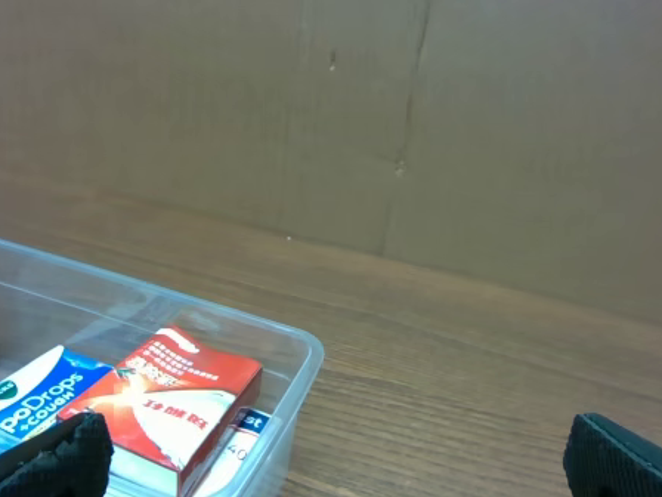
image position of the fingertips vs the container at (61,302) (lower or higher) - lower
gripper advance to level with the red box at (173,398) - 5.1 inches
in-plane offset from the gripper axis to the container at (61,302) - 7.6 inches to the left, 3.7 inches down
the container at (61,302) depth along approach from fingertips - 8.7 inches
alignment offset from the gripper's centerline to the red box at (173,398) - 3.3 inches to the left, 3.9 inches down
